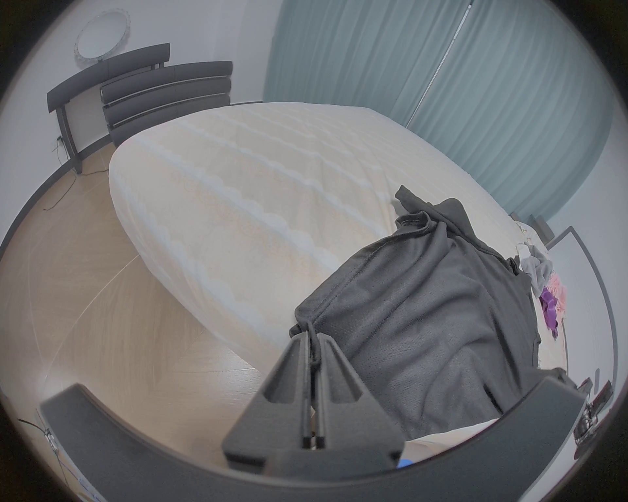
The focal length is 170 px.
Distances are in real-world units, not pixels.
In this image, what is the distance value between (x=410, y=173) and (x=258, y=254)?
1.255ft

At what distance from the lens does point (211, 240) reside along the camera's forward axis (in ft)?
0.424

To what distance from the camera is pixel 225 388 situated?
351 mm

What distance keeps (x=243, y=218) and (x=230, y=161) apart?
0.098 metres

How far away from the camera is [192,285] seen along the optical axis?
0.126m

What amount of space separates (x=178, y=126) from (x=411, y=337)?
0.440 meters

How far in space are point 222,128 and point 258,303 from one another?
11.68 inches

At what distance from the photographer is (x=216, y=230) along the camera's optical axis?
13.4 centimetres

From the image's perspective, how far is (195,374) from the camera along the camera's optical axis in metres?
0.341

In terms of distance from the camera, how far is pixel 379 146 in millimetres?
384

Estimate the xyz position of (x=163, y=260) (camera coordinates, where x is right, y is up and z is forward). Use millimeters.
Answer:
(-161, -10, 145)

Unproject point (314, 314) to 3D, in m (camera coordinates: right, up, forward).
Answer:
(0.001, -0.042, 0.108)

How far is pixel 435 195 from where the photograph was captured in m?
0.314

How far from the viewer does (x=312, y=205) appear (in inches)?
6.96

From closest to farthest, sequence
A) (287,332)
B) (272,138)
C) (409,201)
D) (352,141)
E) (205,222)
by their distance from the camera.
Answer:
(287,332)
(205,222)
(409,201)
(272,138)
(352,141)

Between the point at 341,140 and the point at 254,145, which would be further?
the point at 341,140

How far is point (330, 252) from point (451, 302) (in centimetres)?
13.0

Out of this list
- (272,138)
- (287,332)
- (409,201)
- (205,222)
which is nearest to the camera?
(287,332)

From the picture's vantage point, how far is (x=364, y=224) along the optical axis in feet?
0.602

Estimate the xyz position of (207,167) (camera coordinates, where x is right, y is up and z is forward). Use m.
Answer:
(-0.125, 0.099, 0.168)

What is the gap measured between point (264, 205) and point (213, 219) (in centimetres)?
4.9

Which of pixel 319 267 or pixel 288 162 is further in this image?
pixel 288 162

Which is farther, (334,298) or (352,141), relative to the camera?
(352,141)
